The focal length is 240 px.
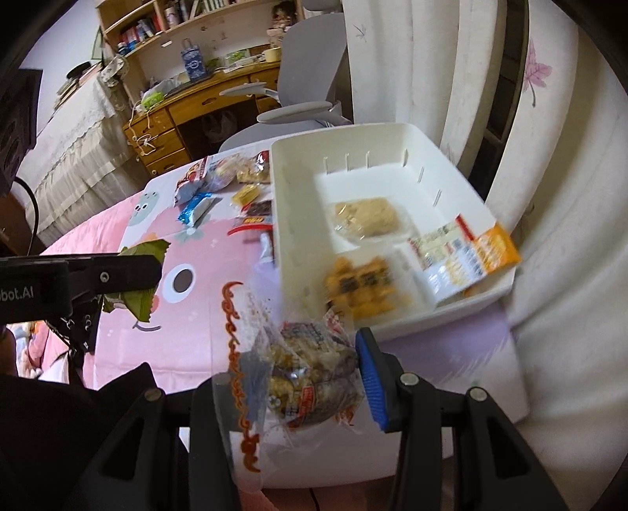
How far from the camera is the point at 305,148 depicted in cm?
36.0

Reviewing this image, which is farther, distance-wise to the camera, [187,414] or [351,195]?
[351,195]

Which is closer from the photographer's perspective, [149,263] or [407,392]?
[407,392]

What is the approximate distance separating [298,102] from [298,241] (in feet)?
2.62

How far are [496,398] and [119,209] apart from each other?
1.20 m

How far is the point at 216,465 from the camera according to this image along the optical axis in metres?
0.04

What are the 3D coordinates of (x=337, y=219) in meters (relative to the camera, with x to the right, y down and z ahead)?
(0.031, -0.070, 0.326)

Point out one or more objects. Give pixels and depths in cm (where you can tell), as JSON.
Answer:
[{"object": "white bin", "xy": [298, 244], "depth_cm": 33.3}, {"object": "clear snack bag", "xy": [302, 377]}]

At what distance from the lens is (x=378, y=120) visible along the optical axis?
570mm

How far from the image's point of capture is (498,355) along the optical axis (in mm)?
218

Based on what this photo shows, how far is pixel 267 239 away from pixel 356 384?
25.7cm

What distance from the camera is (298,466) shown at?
195 millimetres

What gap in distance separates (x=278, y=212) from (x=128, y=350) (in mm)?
325

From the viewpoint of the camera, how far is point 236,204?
0.39 meters

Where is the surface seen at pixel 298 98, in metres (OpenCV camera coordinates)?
(-0.066, -0.696, 0.791)

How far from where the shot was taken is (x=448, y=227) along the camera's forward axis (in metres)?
0.28

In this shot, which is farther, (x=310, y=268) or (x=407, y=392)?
(x=310, y=268)

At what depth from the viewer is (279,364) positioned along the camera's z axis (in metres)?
0.08
